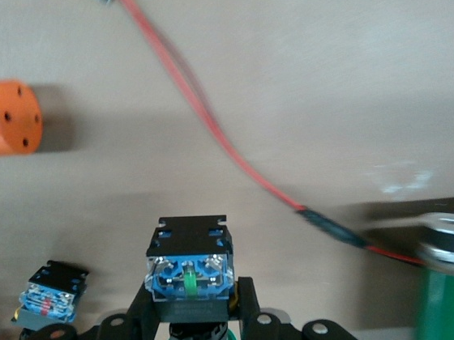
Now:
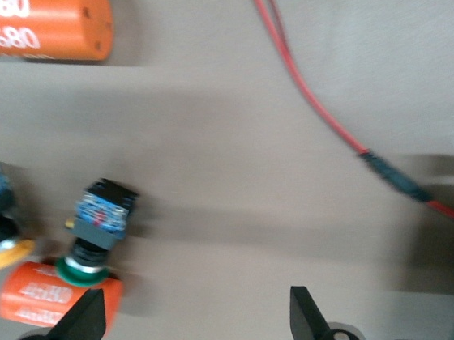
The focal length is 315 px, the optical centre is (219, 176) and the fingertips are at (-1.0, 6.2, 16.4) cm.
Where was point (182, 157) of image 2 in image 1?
[127, 231]
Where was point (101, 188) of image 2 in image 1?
[46, 274]
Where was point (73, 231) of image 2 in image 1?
[19, 322]
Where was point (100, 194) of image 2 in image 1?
[45, 283]
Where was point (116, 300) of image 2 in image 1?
out of view
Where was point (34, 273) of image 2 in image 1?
out of view
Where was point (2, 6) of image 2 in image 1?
out of view
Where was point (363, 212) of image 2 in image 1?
[310, 263]
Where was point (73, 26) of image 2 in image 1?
out of view
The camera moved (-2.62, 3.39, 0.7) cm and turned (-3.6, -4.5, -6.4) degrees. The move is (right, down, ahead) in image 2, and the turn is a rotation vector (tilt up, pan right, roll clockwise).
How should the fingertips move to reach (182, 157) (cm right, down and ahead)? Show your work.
In image 1: (127, 231)
Lens distortion: small
Without the rotation = (127, 231) rotated by (3.6, 4.5, 6.4) degrees = (150, 201)
Disparity in y = 201 - 157 = 44 px
Pixels from centre = 201 - 176 = 25 px
Depth = (focal length * move down - pixels from centre * move ahead) / disparity = (315 * 3.39 - 25 * 0.7) / 44 = (1067.85 - 17.5) / 44 = 1050.35 / 44 = 23.9 cm
Right of the camera = (x - centre x) * depth / focal length = (182 - 219) * 23.9 / 315 = -2.8 cm
Down from the camera = (y - centre y) * depth / focal length = (157 - 176) * 23.9 / 315 = -1.4 cm
From the fingertips = (right, down, depth) - fingertips = (-2.8, -1.4, 23.9) - (-1.0, 6.2, 16.4) = (-1.8, -7.6, 7.5) cm
Would the fingertips close on that exact spot? no
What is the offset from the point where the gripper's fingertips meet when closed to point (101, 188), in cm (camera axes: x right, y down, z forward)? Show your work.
In image 1: (46, 274)
Lens distortion: small
Without the rotation = (46, 274) rotated by (3.6, 4.5, 6.4) degrees = (71, 232)
Disparity in y = 232 - 188 = 44 px
Pixels from centre = 232 - 176 = 56 px
Depth = (focal length * move down - pixels from centre * move ahead) / disparity = (315 * 3.39 - 56 * 0.7) / 44 = (1067.85 - 39.2) / 44 = 1028.65 / 44 = 23.4 cm
Right of the camera = (x - centre x) * depth / focal length = (101 - 219) * 23.4 / 315 = -8.8 cm
Down from the camera = (y - centre y) * depth / focal length = (188 - 176) * 23.4 / 315 = 0.9 cm
From the fingertips = (right, down, depth) - fingertips = (-8.8, 0.9, 23.4) - (-1.0, 6.2, 16.4) = (-7.8, -5.3, 7.0) cm
Would the fingertips close on that exact spot? no
